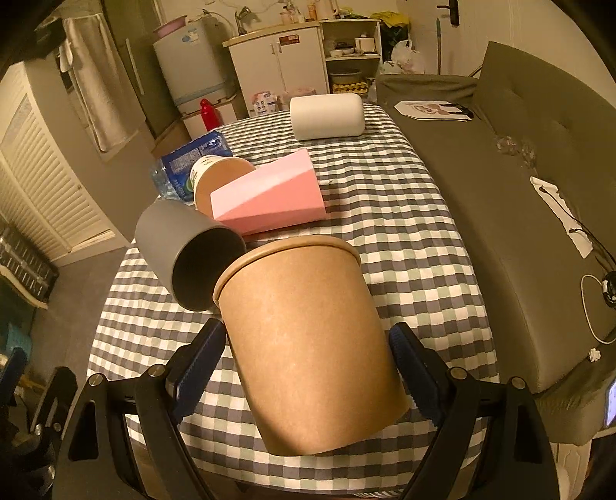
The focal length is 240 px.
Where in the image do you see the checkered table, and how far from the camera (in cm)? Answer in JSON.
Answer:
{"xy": [408, 246], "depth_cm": 18.6}

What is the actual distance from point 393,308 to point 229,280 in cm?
11.4

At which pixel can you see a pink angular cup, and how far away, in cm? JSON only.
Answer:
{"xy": [270, 196], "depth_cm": 18.4}

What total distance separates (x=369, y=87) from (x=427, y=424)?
2.171m

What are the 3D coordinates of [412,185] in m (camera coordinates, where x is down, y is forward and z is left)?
(-0.079, 0.233, -0.114)

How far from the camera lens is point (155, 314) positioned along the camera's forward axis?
188mm

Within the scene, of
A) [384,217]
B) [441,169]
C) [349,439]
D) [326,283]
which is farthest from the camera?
[441,169]

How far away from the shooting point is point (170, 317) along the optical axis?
0.184 meters

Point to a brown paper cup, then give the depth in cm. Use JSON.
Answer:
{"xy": [308, 339], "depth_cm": 8.1}

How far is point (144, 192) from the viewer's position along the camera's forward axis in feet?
3.854

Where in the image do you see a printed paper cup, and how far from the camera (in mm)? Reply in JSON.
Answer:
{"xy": [216, 177], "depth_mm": 201}

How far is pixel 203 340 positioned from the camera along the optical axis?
3.36 inches

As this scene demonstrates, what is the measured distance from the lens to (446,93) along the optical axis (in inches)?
31.39

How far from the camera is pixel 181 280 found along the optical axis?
172 mm

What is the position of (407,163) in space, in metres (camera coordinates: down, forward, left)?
(-0.117, 0.258, -0.123)

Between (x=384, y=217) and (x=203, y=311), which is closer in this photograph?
(x=203, y=311)

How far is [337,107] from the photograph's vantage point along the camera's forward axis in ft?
0.895

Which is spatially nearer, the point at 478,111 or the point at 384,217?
the point at 384,217

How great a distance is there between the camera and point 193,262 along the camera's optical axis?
193mm

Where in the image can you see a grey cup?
[185, 250]

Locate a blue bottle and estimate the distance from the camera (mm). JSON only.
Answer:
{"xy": [193, 158], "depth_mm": 251}

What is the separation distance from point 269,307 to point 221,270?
11.9 centimetres
